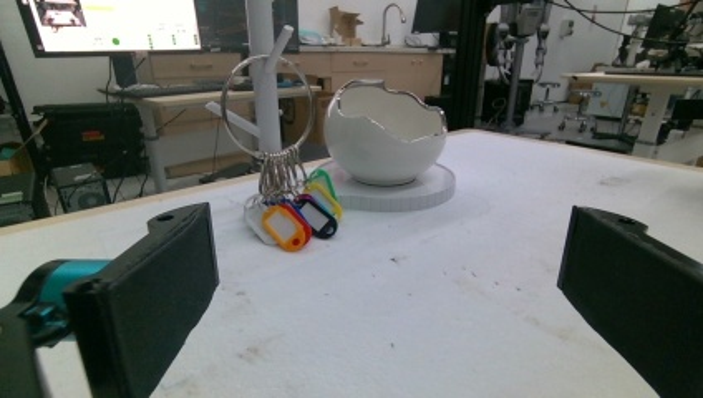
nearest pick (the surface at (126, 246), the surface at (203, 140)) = The surface at (126, 246).
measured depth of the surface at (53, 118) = 2.08 m.
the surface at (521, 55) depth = 3.54 m.
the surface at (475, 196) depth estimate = 0.41 m.
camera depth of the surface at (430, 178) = 0.42 m.
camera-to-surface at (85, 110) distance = 2.13 m.
